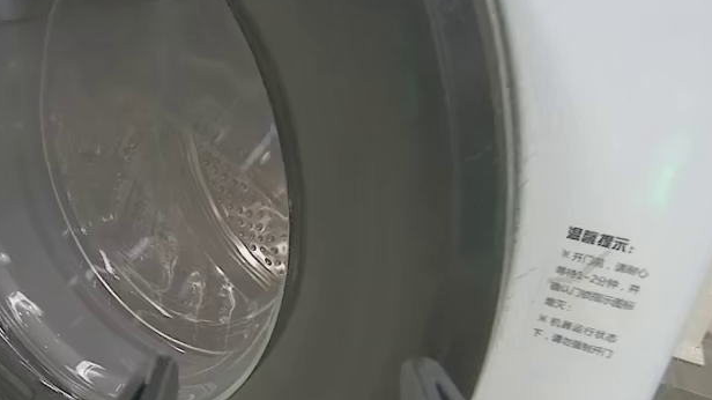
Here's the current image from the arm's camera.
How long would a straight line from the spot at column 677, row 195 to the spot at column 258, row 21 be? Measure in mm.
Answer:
About 162 millimeters
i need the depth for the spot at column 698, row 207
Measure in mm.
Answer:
About 208 millimeters
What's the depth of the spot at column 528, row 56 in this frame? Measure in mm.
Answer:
About 221 millimeters
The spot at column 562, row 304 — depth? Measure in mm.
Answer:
About 229 millimeters
